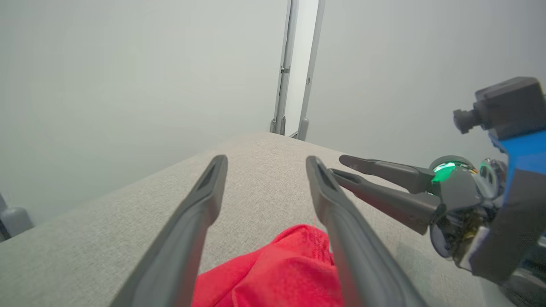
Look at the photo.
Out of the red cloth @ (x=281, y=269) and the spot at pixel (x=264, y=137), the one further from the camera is the spot at pixel (x=264, y=137).
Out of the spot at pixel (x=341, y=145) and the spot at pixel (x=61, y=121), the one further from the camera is the spot at pixel (x=341, y=145).
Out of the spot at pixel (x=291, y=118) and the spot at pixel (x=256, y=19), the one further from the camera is the spot at pixel (x=291, y=118).
